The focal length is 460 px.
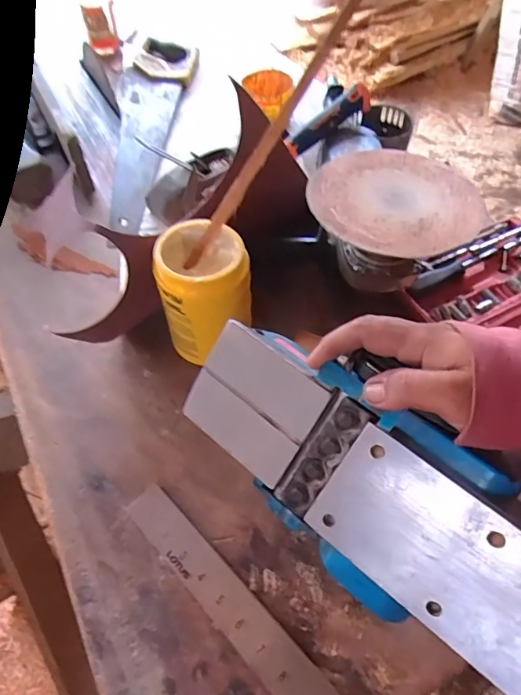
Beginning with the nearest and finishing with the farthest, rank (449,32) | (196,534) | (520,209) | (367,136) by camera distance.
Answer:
(196,534) → (367,136) → (520,209) → (449,32)

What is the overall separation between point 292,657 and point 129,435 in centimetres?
25.9

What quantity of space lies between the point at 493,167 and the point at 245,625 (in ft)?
6.945

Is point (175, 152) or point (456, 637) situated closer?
point (456, 637)

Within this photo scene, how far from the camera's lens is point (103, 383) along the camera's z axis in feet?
1.719

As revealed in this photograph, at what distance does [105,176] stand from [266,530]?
1.953 ft

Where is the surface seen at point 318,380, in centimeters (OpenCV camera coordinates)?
(4.4, 2.5, 34.7)

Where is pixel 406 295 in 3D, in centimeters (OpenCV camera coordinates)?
(17.7, -6.4, 56.0)

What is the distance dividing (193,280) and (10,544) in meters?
0.467

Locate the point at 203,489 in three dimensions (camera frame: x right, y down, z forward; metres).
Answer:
(-0.057, 0.142, 0.460)

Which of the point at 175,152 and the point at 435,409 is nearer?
the point at 435,409

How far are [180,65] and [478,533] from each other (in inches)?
37.95

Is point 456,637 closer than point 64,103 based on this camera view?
Yes

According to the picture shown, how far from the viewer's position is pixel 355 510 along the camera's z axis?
0.342 meters

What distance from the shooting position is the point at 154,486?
45.9cm

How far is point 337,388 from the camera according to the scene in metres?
0.342

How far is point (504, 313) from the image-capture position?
1.804ft

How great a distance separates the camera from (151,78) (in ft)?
2.945

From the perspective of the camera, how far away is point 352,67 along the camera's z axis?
231.3cm

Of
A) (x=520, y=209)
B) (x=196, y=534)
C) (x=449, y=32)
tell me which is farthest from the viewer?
(x=449, y=32)

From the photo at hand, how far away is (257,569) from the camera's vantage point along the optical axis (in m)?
0.419

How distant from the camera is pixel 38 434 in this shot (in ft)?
1.609

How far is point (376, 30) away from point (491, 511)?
8.912 ft
